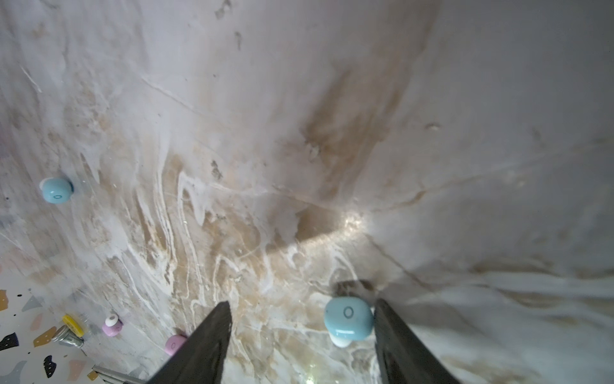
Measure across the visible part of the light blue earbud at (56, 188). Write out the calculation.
True size ≈ 1.8 cm
Opposite edges: (53, 178), (60, 202)
Size in the image = √((60 − 53)² + (202 − 178)²) = 25 px
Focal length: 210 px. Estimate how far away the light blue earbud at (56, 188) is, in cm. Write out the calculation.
Distance from the camera = focal length × true size / size in the image = 210 × 1.8 / 25 = 15.1 cm
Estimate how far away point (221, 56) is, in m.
0.078
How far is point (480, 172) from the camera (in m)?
0.061
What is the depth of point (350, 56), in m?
0.062
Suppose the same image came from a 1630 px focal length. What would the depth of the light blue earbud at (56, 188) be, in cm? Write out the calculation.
Distance from the camera = focal length × true size / size in the image = 1630 × 1.8 / 25 = 117.4 cm
